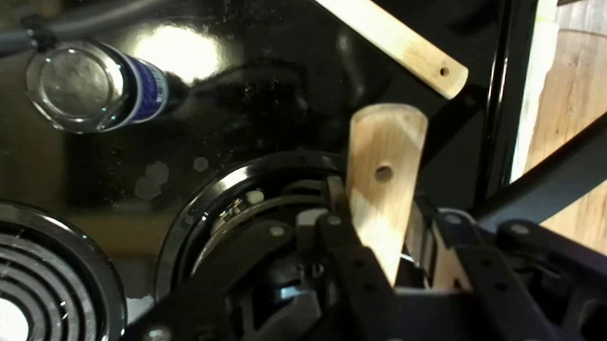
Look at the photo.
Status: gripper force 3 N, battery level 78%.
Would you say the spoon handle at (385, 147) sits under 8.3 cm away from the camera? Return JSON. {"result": false}
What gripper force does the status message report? The reported gripper force is 3 N.
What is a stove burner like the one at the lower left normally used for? It is normally used for heating pots and pans to cook food.
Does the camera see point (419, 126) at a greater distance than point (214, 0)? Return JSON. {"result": false}
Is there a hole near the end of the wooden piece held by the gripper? Yes, there is a round hole near its end.
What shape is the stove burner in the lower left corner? The burner is round, with a coiled heating element.
